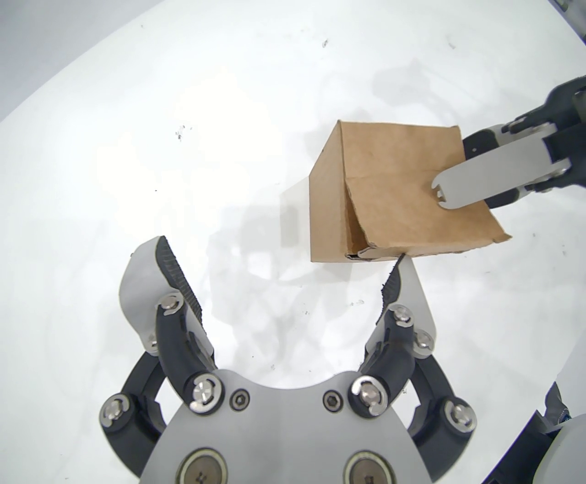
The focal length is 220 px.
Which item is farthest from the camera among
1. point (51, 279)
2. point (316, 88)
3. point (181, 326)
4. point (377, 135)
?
point (316, 88)

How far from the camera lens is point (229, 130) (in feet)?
0.64

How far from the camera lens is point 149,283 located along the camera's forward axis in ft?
0.26

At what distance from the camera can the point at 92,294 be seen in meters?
0.17

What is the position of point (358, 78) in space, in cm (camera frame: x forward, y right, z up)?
(21.7, 7.5, 17.4)

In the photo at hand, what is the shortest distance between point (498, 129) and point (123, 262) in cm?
29.8

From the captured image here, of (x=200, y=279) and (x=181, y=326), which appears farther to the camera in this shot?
(x=200, y=279)

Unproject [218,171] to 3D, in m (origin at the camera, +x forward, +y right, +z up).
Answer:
(0.191, -0.059, 0.068)

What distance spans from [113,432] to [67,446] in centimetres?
19.2

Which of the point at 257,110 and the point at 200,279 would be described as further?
the point at 257,110

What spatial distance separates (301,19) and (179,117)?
0.554 ft

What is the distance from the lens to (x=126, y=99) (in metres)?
0.19

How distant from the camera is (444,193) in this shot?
0.376 ft

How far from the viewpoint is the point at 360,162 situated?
122 millimetres

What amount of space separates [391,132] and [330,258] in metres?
0.09

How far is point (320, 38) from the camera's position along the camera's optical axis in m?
0.22

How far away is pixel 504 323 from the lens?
20.8 cm

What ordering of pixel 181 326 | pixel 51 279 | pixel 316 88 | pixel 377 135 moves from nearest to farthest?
1. pixel 181 326
2. pixel 377 135
3. pixel 51 279
4. pixel 316 88

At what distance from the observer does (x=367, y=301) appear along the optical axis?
196 mm

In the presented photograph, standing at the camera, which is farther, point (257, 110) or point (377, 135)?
point (257, 110)

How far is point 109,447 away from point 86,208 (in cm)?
19.4

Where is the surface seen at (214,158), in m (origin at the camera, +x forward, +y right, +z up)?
(0.192, -0.062, 0.079)

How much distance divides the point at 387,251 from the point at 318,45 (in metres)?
0.23
